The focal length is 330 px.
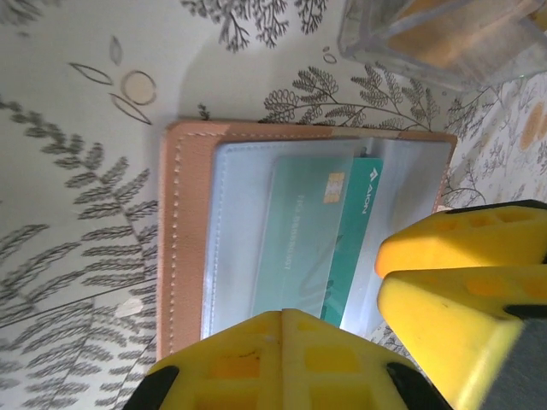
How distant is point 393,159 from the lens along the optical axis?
14.2 cm

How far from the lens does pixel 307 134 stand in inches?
4.26

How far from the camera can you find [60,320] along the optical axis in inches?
3.18

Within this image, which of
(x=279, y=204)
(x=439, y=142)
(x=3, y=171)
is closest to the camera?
(x=3, y=171)

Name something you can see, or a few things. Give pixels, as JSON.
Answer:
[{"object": "clear container", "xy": [410, 34]}]

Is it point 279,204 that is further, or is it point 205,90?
point 279,204

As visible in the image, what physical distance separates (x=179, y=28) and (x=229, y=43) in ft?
0.045

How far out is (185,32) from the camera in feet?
0.250

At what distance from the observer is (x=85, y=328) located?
8.6 centimetres

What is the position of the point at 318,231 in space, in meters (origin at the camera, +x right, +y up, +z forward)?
(0.015, -0.009, 0.120)

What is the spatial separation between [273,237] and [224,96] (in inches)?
1.80

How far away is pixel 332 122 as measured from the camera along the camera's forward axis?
118mm

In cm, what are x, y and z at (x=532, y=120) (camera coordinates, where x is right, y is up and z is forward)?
(21.2, 7.0, 27.2)

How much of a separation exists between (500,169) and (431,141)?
0.447 ft

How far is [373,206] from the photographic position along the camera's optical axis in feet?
0.458

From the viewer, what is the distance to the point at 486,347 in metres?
0.082

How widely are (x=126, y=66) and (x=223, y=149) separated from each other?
1.15 inches

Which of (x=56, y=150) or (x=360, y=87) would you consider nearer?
(x=56, y=150)
